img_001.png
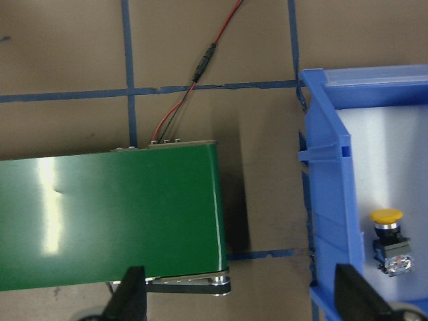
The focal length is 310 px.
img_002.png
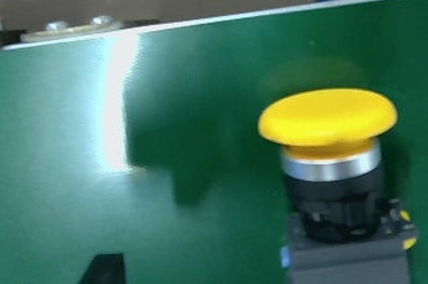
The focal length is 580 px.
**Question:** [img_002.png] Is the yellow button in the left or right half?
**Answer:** right

